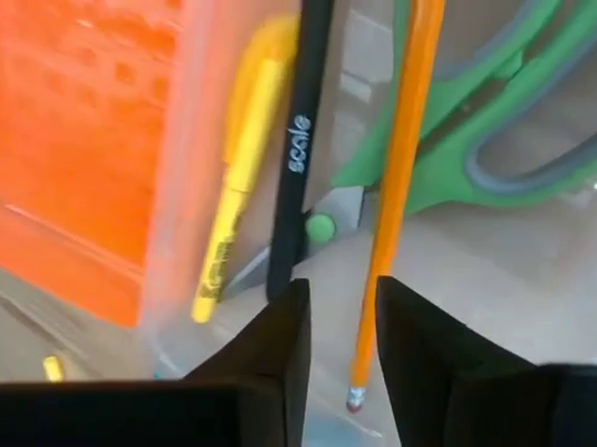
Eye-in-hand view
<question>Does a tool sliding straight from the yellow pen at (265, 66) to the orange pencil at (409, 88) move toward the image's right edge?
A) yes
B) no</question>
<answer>A</answer>
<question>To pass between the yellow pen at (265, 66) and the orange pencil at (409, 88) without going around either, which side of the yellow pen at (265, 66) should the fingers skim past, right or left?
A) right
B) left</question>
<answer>A</answer>
